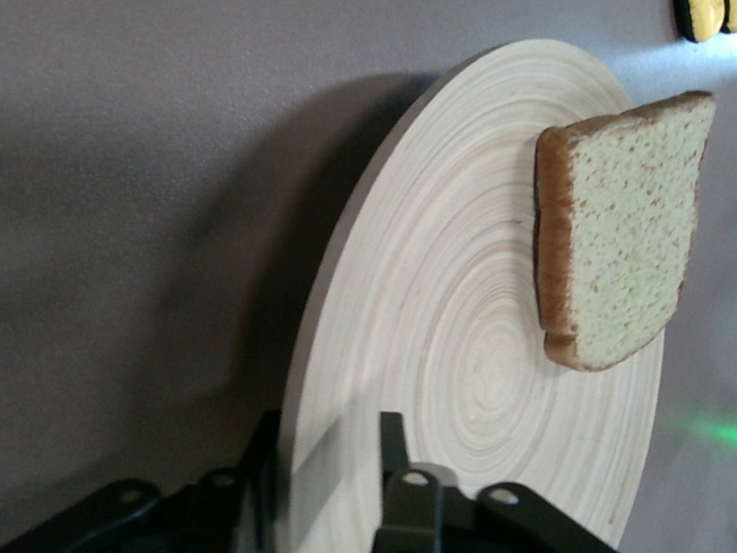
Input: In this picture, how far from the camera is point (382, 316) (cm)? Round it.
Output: Maybe 17 cm.
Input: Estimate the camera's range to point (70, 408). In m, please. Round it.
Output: It's roughly 0.13 m from the lens.
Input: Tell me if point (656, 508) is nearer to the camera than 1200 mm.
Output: Yes
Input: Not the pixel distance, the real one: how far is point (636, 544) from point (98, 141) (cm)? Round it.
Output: About 57 cm.
